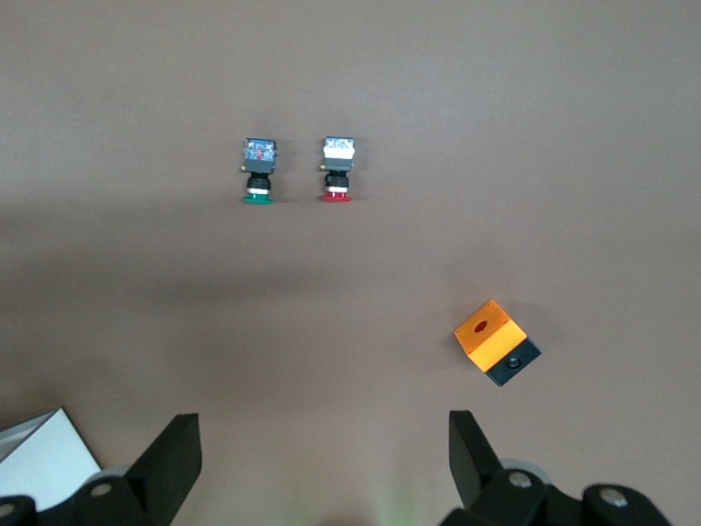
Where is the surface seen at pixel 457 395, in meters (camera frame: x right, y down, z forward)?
(0.157, 0.197, 0.638)

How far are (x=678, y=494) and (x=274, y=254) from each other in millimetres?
766

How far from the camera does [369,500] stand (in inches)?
27.13

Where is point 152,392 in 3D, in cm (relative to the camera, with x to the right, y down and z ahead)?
(-29.8, 19.0, 62.6)

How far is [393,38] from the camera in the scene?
508mm

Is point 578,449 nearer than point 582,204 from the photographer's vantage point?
No

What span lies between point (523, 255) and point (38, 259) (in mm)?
660

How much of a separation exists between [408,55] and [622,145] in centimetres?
30.2

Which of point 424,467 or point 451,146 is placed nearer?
point 451,146

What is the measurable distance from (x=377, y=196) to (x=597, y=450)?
0.540 meters

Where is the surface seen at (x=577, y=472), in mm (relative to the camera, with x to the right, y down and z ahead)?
(365, 339, 683)

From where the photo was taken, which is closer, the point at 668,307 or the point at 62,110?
the point at 62,110

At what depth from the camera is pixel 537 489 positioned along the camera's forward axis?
10.1 centimetres

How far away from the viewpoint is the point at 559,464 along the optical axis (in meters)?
0.677

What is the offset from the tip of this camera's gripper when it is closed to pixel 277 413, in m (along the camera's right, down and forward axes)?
(-0.104, 0.166, 0.477)

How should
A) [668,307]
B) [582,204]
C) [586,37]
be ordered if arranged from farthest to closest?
[668,307] → [582,204] → [586,37]

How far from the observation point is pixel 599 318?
0.609m

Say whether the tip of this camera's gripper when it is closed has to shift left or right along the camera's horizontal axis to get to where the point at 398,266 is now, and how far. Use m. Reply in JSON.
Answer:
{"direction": "right", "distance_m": 0.072}

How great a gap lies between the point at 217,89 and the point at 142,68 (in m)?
0.092

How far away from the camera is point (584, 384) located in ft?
2.094

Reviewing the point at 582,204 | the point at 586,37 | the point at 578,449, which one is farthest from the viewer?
the point at 578,449

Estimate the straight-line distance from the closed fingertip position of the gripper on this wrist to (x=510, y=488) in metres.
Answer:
0.079

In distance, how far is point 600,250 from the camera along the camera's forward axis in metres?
0.582

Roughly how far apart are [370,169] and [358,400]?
1.115ft

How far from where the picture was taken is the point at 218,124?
0.529 meters

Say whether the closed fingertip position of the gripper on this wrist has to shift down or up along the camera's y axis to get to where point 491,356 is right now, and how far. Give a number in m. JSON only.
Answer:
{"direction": "down", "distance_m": 0.057}

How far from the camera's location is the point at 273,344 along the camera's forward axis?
2.001 feet
